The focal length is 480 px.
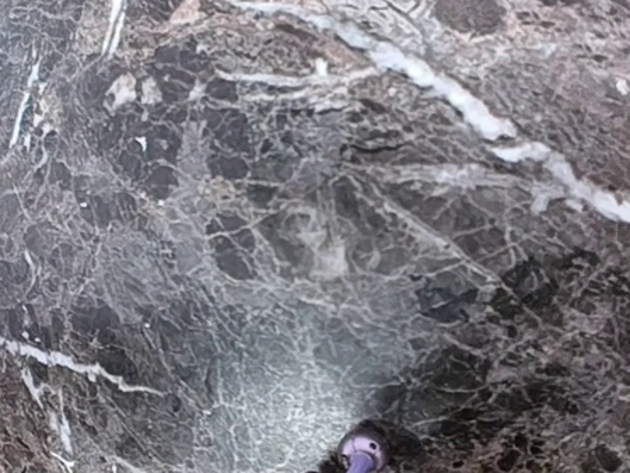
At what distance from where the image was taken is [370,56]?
10.8 cm

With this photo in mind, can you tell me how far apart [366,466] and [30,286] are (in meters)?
0.153

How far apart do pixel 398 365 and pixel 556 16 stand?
8.7cm

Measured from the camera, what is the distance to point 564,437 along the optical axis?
88 millimetres

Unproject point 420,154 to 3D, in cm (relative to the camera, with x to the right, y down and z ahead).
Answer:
(2.3, -1.8, 10.3)

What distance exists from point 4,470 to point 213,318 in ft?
0.622

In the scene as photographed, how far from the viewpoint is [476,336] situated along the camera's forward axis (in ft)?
0.320

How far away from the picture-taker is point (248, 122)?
0.123 m

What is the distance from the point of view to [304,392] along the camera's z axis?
0.116 metres

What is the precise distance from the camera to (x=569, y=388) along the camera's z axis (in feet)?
0.288

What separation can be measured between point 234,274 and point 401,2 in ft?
0.265

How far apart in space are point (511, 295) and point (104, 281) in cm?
12.5

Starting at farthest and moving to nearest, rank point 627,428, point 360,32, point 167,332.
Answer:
point 167,332, point 360,32, point 627,428

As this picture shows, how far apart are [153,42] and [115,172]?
0.144 ft

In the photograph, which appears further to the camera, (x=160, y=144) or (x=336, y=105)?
(x=160, y=144)

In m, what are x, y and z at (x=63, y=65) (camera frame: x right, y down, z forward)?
(-0.099, -0.068, 0.164)

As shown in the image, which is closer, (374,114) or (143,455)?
(374,114)

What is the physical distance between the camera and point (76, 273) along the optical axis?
158mm

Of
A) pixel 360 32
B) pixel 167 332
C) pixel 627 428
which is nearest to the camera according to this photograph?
pixel 627 428

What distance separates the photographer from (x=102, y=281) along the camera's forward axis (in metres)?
0.151

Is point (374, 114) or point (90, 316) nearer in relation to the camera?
point (374, 114)

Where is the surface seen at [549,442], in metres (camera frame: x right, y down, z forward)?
(0.051, 0.045, 0.089)

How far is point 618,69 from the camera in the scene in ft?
0.271
